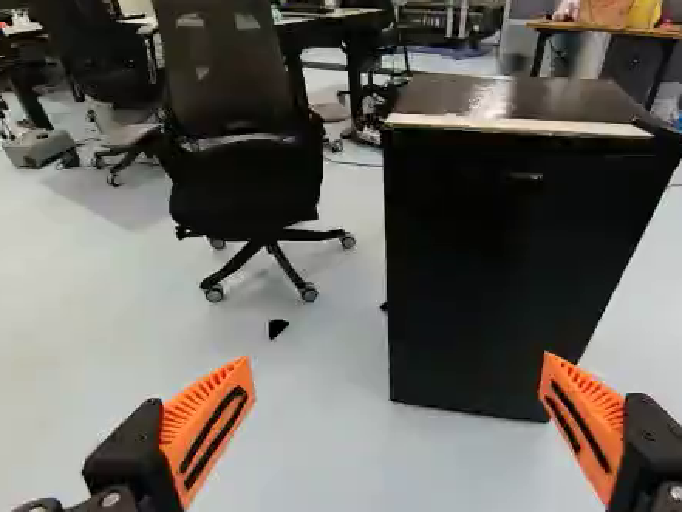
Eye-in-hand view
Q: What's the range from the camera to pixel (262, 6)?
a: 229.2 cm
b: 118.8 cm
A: b: 118.8 cm
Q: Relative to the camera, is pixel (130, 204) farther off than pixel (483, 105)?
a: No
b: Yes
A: b: Yes
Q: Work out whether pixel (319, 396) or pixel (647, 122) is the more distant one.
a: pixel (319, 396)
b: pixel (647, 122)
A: a: pixel (319, 396)
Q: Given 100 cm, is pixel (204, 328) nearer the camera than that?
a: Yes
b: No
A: b: No
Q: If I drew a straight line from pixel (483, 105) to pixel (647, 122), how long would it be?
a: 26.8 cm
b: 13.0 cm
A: a: 26.8 cm
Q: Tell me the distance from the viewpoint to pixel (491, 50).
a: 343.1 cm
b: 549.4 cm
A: b: 549.4 cm
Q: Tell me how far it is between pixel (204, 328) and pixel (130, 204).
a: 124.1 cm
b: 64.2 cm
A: a: 124.1 cm
